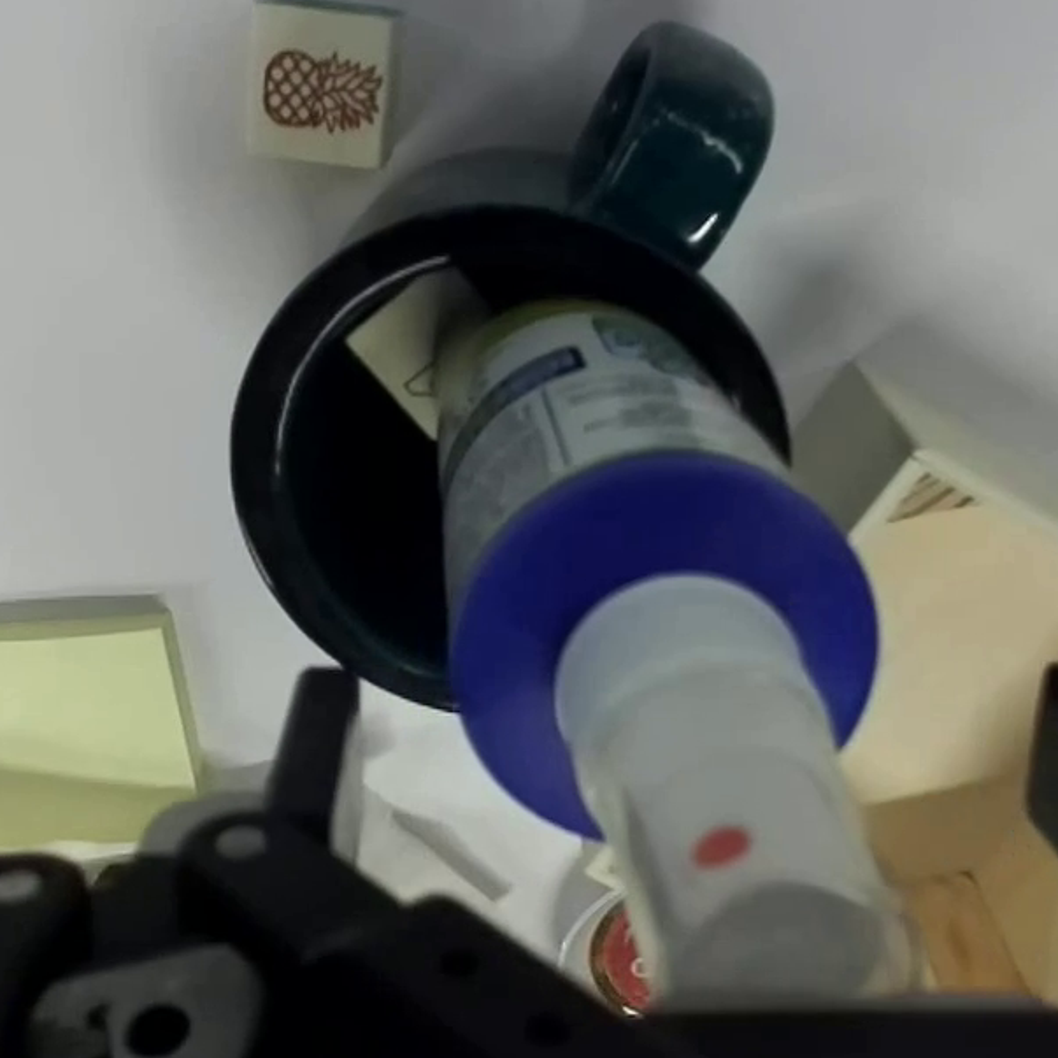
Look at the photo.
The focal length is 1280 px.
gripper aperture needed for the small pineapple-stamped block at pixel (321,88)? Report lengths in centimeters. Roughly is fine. 3 centimeters
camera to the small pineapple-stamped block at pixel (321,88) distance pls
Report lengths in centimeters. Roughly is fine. The depth is 27 centimeters.
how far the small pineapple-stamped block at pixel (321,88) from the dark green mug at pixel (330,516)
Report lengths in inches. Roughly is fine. Roughly 4 inches in a straight line.
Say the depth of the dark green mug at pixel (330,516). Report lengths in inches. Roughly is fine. Roughly 10 inches.
